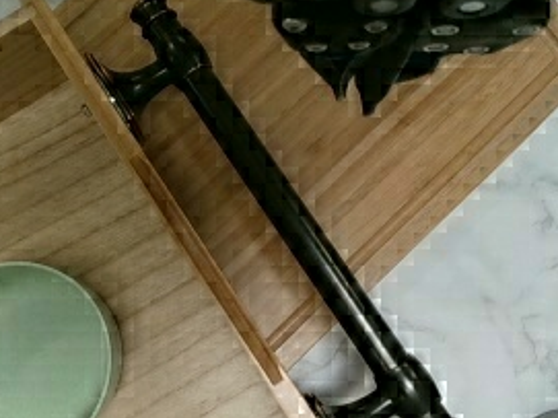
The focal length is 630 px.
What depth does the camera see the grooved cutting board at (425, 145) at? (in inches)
The camera is 17.6 in from the grooved cutting board at (425, 145).
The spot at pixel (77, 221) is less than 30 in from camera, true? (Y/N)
Y
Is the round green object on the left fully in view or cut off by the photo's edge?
Cut off by the edge
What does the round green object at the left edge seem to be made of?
Ceramic or plastic
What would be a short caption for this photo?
Black bar over wooden boards and marble
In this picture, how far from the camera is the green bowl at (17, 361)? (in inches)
That's 15.3 in.
